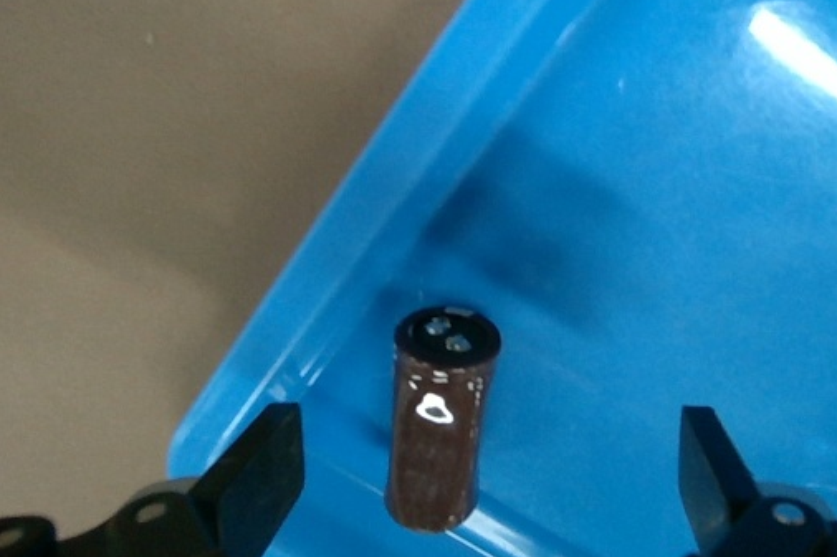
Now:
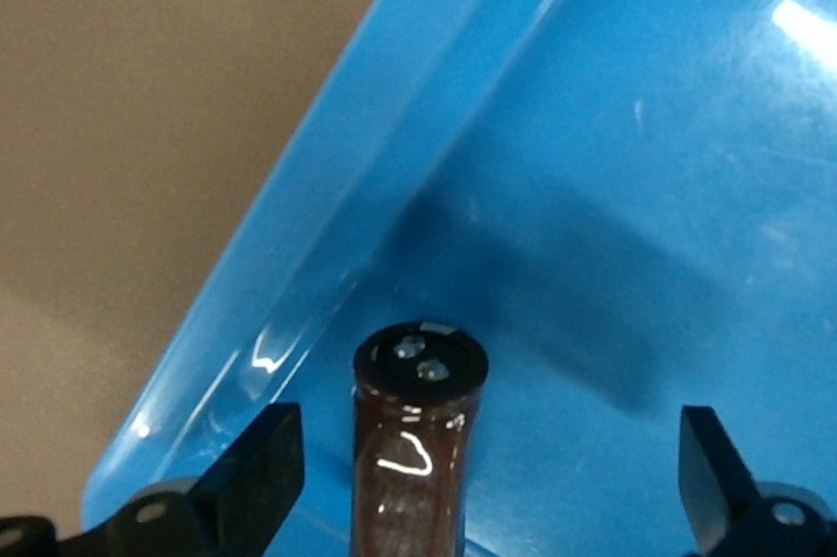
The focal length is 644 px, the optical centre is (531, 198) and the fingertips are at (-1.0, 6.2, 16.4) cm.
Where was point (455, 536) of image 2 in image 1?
[472, 482]
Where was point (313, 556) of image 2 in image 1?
[349, 504]
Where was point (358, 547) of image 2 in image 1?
[393, 489]
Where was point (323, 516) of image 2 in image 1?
[357, 472]
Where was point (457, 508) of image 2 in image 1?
[475, 458]
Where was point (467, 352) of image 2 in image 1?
[484, 331]
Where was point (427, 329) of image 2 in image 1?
[451, 312]
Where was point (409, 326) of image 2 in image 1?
[437, 309]
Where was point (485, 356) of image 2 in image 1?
[498, 333]
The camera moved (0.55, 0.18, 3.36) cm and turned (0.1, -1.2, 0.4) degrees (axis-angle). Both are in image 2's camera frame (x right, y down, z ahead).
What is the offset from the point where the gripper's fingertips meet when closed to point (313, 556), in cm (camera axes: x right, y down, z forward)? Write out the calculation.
Same point in image 1: (349, 504)
Lens distortion: small
Corrected for the turn = (349, 504) rotated by (-0.1, 1.2, -0.4) degrees = (365, 505)
Disparity in x = 365 − 313 = 52 px
Pixels from centre = 365 − 531 = -166 px
Depth = (focal length × move right − pixels from centre × move ahead) / disparity = (644 × 0.55 − (-166) × 3.36) / 52 = (354.2 − (-557.76)) / 52 = 911.96 / 52 = 17.5 cm
Right of the camera = (x − centre x) × depth / focal length = (313 − 531) × 17.5 / 644 = -5.9 cm
Down from the camera = (y − centre y) × depth / focal length = (556 − 198) × 17.5 / 644 = 9.7 cm
From the fingertips = (right, down, depth) − fingertips = (-5.9, 9.7, 17.5) − (-1.0, 6.2, 16.4) = (-4.9, 3.5, 1.1) cm
Between the fingers? no
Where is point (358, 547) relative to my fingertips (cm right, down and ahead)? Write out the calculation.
Same point in image 1: (393, 489)
Lens distortion: small
Corrected for the turn = (393, 489) rotated by (-0.1, 1.2, -0.4) degrees = (409, 490)
Disparity in y = 490 − 547 = -57 px
Pixels from centre = 490 − 198 = 292 px
Depth = (focal length × move down − pixels from centre × move ahead) / disparity = (644 × 0.18 − 292 × 3.36) / (-57) = (115.92 − 981.12) / (-57) = -865.2 / (-57) = 15.2 cm
Right of the camera = (x − centre x) × depth / focal length = (358 − 531) × 15.2 / 644 = -4.1 cm
Down from the camera = (y − centre y) × depth / focal length = (547 − 198) × 15.2 / 644 = 8.2 cm
From the fingertips = (right, down, depth) − fingertips = (-4.1, 8.2, 15.2) − (-1.0, 6.2, 16.4) = (-3.1, 2.0, -1.2) cm
Between the fingers? no
